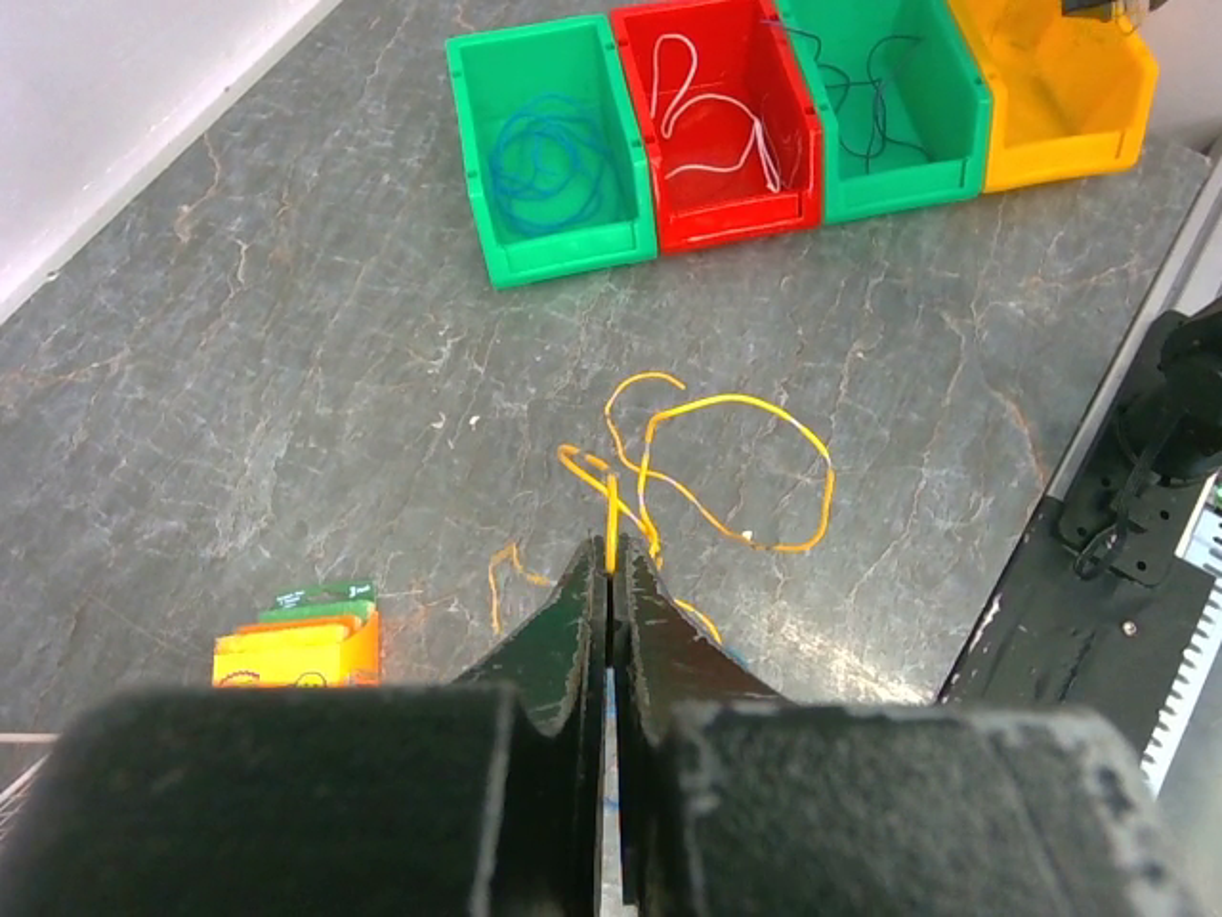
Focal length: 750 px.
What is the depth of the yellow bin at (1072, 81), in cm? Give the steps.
Actual span ≈ 11.7 cm
Edge pixels: (993, 92), (1155, 65)
Apparent span = √((1155 - 993)² + (92 - 65)²) = 164 px
Distance from the camera = focal length × actual span / apparent span = 750 × 11.7 / 164 = 53.5 cm
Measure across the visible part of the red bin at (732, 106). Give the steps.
Actual span ≈ 11.7 cm
Edge pixels: (643, 133), (809, 97)
Apparent span = √((809 - 643)² + (133 - 97)²) = 170 px
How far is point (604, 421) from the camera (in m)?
0.522
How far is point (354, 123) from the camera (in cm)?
61.6
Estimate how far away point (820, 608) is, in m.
0.477
